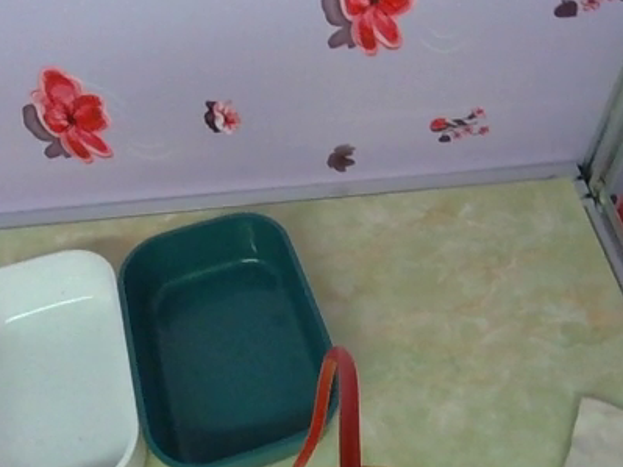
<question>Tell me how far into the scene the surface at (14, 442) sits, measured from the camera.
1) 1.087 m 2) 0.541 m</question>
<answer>2)</answer>
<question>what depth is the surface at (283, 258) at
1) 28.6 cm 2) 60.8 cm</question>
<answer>2)</answer>
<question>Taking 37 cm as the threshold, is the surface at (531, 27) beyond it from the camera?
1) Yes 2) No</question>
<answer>1)</answer>
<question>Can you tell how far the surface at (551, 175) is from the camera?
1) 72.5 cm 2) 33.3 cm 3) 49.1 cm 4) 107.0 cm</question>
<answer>1)</answer>
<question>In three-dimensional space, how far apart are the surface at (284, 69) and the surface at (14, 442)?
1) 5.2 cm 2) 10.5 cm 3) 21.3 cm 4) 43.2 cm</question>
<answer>4)</answer>
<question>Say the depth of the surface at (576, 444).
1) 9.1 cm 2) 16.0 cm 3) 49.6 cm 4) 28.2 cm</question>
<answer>3)</answer>
